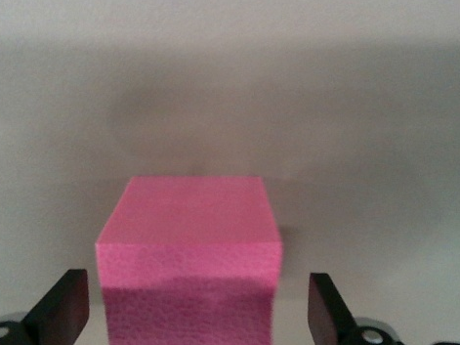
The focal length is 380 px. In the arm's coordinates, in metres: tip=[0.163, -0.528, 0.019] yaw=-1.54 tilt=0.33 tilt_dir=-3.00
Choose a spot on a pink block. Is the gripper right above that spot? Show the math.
Pink block: pixel (190, 251)
Going straight down, the gripper lands at: (199, 292)
Offset right in the image ≈ 0.000 m
Offset up in the image ≈ 0.046 m
Image right, in the arm's axes = (cos(yaw), sin(yaw)) = (cos(-1.54), sin(-1.54)) = (0.031, -1.000)
Image up, in the arm's axes = (-sin(yaw), cos(yaw)) = (1.000, 0.031)
Move = offset right × image right + offset up × image up = 0.000 × (0.031, -1.000) + 0.046 × (1.000, 0.031) = (0.046, 0.001) m
Target = tip + move = (0.163, -0.528) + (0.046, 0.001) = (0.209, -0.527) m
Length of the move = √(0.046² + 0.001²) = 0.046 m
Lined up (within 0.02 m)? 0.046 ≥ 0.02, so no
